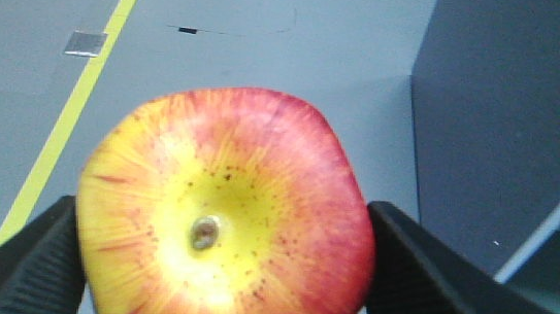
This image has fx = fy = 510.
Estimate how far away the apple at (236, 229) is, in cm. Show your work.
True size ≈ 6.0 cm
Edges: (80, 238), (369, 223)
Size in the image = √((369 - 80)² + (238 - 223)²) = 289 px
Depth = focal length × true size / size in the image = 510 × 6.0 / 289 = 10.6 cm
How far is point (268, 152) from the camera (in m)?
0.104
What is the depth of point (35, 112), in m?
1.493
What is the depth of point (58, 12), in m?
1.794
